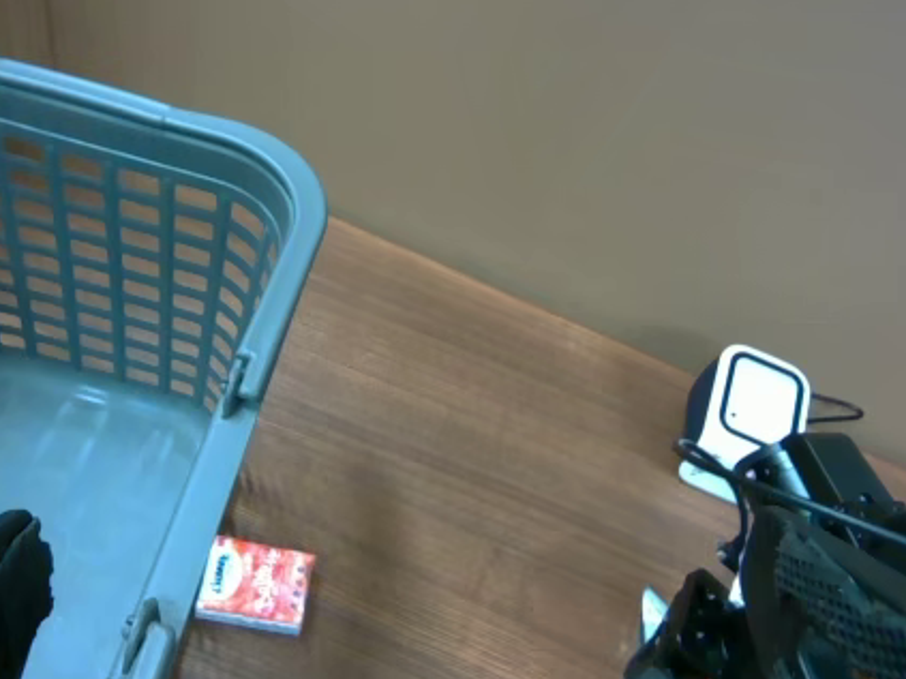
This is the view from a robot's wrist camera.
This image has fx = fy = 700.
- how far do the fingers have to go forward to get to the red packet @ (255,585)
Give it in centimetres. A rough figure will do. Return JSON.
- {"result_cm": 27}
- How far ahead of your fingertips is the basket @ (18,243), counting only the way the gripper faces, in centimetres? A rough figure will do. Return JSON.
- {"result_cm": 35}
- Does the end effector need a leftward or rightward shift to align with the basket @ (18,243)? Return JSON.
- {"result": "left"}
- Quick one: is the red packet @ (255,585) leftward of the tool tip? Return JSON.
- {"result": true}
